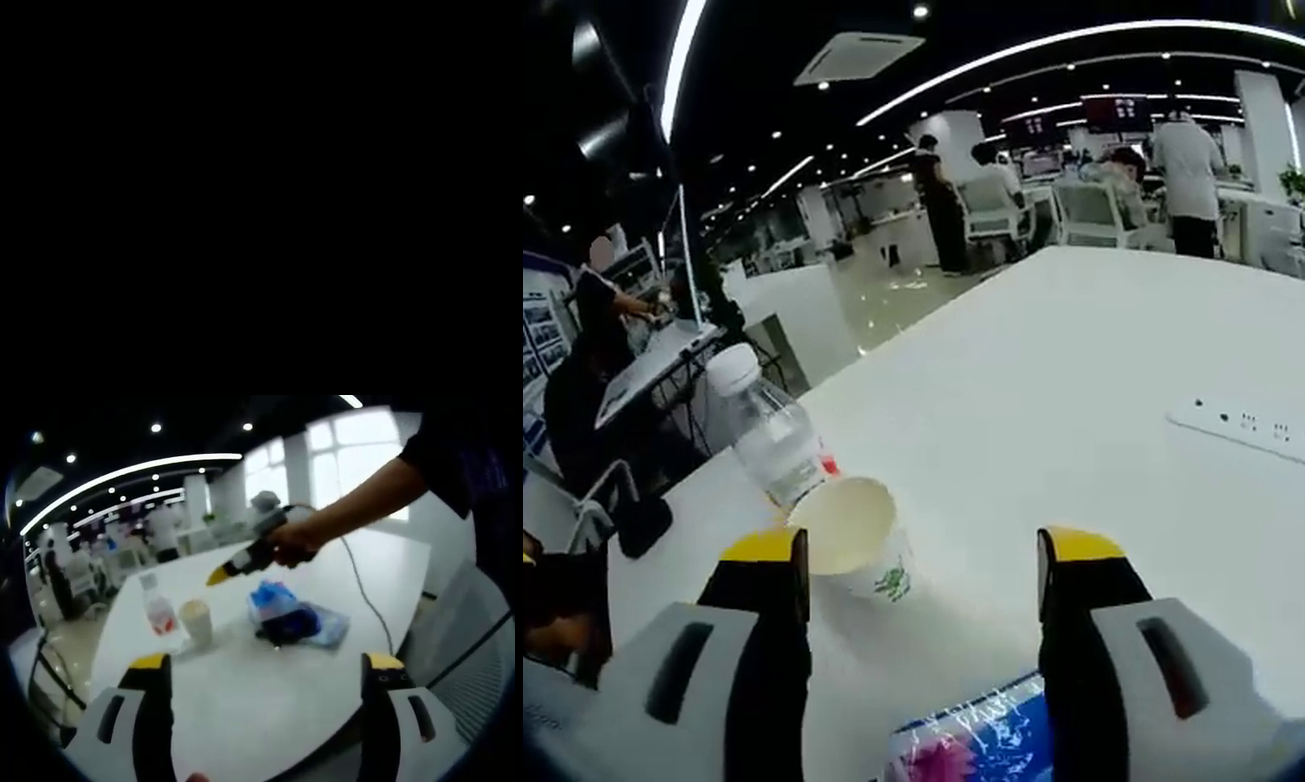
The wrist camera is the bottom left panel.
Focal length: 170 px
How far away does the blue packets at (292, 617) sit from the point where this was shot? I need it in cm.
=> 34.4 cm
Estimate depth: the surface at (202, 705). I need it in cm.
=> 20.3 cm
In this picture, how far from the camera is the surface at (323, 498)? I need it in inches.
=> 104.3 in
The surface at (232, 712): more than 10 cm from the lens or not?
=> yes
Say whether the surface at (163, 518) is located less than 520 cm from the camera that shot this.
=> yes
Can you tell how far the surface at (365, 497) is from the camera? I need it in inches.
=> 8.0 in
